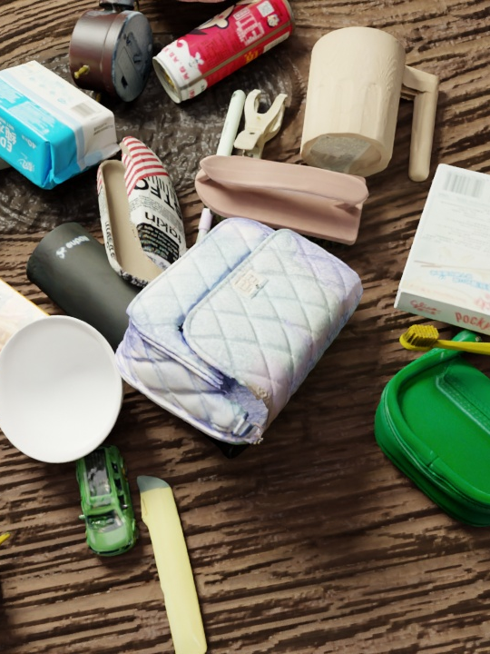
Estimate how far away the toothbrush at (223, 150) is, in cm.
77.5
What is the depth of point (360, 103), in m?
0.702
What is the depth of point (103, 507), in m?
0.664
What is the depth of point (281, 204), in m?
0.686
